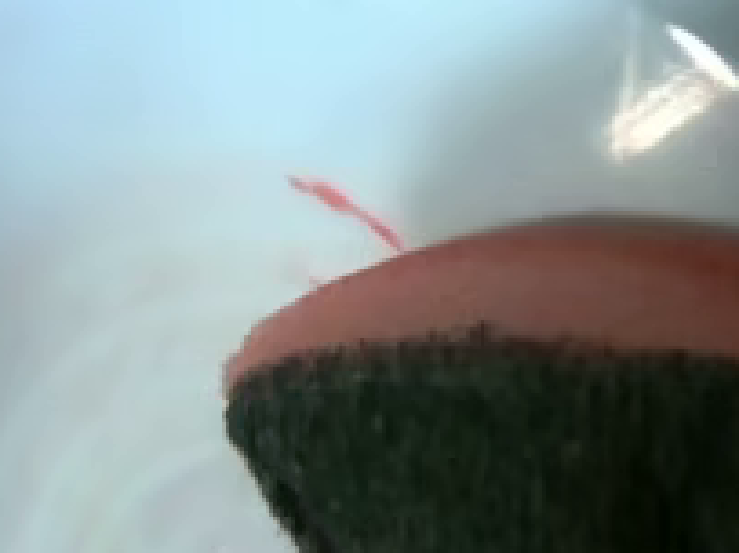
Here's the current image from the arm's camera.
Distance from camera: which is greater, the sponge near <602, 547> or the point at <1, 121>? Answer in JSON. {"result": "point at <1, 121>"}
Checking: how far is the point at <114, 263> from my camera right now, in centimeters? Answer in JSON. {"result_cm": 12.6}
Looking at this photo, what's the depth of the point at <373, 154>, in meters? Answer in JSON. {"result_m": 0.111}
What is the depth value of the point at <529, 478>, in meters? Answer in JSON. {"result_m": 0.079}
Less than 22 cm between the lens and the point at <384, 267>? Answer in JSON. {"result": true}
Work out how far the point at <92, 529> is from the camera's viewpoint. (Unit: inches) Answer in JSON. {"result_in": 5.2}
